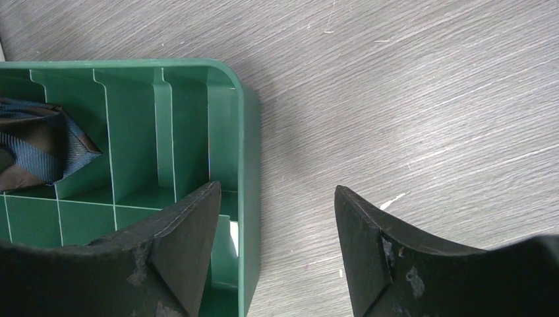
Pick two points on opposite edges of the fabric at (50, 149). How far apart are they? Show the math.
Real size ≈ 6.5 cm
Edges: (50, 104), (50, 183)
Size in the image = 183 - 104 = 79 px
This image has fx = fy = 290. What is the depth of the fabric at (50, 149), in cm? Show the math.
Distance from the camera = focal length * real size / size in the image = 290 * 6.5 / 79 = 23.9 cm
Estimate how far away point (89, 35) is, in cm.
30.1
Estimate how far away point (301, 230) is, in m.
0.291
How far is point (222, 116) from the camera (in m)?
0.287
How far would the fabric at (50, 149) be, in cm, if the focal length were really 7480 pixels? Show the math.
Distance from the camera = focal length * real size / size in the image = 7480 * 6.5 / 79 = 615.4 cm
